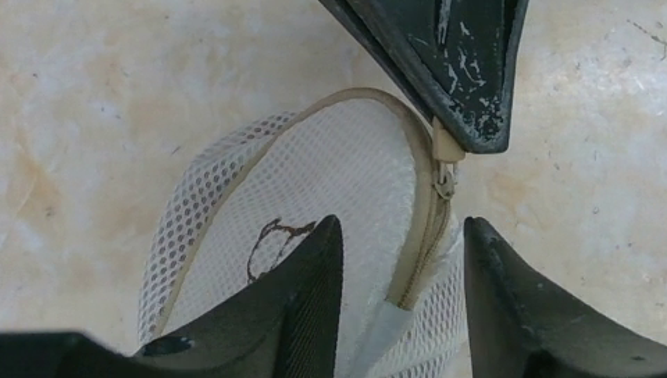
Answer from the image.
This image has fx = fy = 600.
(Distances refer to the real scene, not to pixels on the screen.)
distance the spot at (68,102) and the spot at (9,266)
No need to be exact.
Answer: 0.10 metres
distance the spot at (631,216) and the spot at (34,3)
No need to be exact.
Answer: 0.38 metres
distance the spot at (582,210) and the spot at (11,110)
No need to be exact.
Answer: 0.34 metres
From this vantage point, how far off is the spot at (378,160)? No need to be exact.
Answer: 0.20 metres
